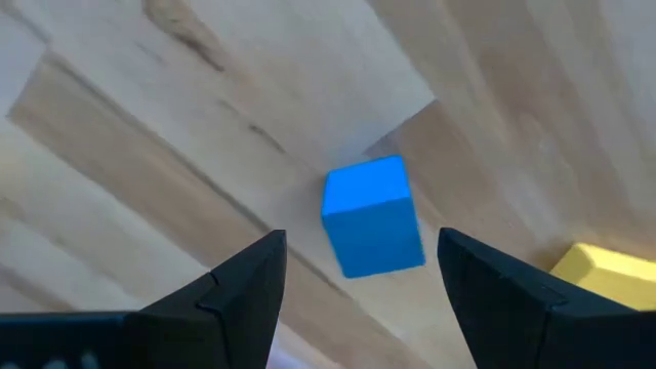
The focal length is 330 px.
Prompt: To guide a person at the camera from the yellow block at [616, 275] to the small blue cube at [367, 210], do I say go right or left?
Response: Left

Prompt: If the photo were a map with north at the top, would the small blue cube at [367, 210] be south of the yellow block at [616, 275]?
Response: No

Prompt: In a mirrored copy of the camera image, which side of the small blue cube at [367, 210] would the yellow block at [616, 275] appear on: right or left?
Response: Left

